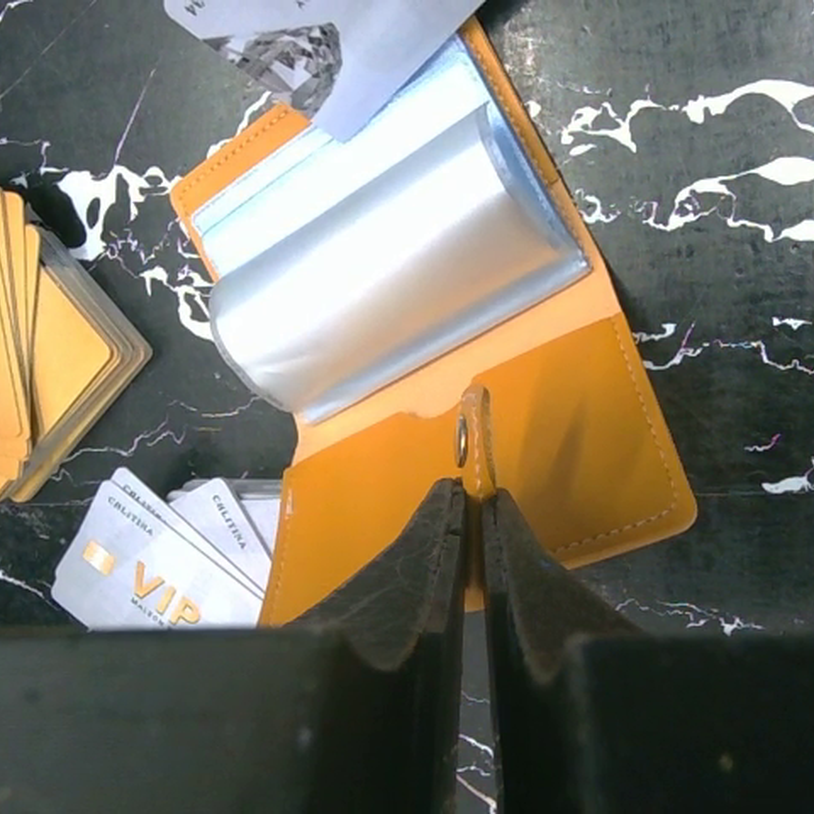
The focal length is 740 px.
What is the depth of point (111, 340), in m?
0.226
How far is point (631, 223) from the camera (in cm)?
19.0
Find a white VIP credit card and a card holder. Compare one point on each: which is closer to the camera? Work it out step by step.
White VIP credit card: pixel (139, 580), depth: about 23.3 cm
Card holder: pixel (535, 343), depth: about 18.6 cm
Comparison: 18.6 < 23.3
Answer: card holder
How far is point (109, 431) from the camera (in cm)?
24.9
